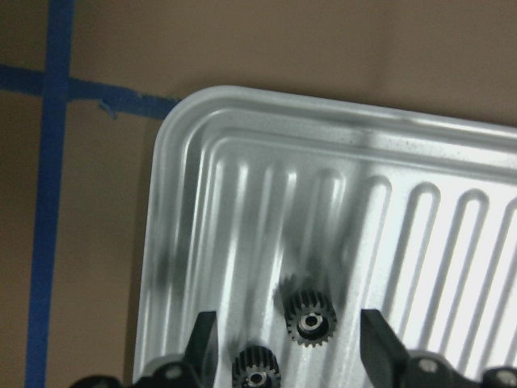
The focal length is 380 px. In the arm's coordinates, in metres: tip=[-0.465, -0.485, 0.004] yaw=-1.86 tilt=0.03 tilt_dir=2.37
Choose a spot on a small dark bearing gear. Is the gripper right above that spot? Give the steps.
Small dark bearing gear: pixel (255, 369)
Going straight down, the gripper lands at: (287, 329)
Offset right in the picture ≈ -0.014 m
Offset up in the picture ≈ -0.018 m
Picture right, in the arm's axes = (cos(yaw), sin(yaw)) = (cos(-1.86), sin(-1.86)) = (-0.285, -0.958)
Picture up, in the arm's axes = (-sin(yaw), cos(yaw)) = (0.958, -0.285)
Move = offset right × picture right + offset up × picture up = -0.014 × (-0.285, -0.958) + (-0.018) × (0.958, -0.285) = (-0.013, 0.019) m
New position = tip + move = (-0.465, -0.485) + (-0.013, 0.019) = (-0.478, -0.466) m
Length of the move = √((-0.013)² + 0.019²) = 0.023 m
Lined up (within 0.02 m)? 0.023 ≥ 0.02, so no
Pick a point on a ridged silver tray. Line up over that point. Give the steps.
Ridged silver tray: pixel (383, 205)
Going straight down, the gripper lands at: (287, 329)
Offset right in the picture ≈ 0.042 m
Offset up in the picture ≈ 0.052 m
Picture right, in the arm's axes = (cos(yaw), sin(yaw)) = (cos(-1.86), sin(-1.86)) = (-0.285, -0.958)
Picture up, in the arm's axes = (-sin(yaw), cos(yaw)) = (0.958, -0.285)
Move = offset right × picture right + offset up × picture up = 0.042 × (-0.285, -0.958) + 0.052 × (0.958, -0.285) = (0.038, -0.055) m
New position = tip + move = (-0.465, -0.485) + (0.038, -0.055) = (-0.427, -0.540) m
Length of the move = √(0.038² + (-0.055)²) = 0.067 m
Lined up before the move (within 0.02 m)? 0.067 ≥ 0.02, so no
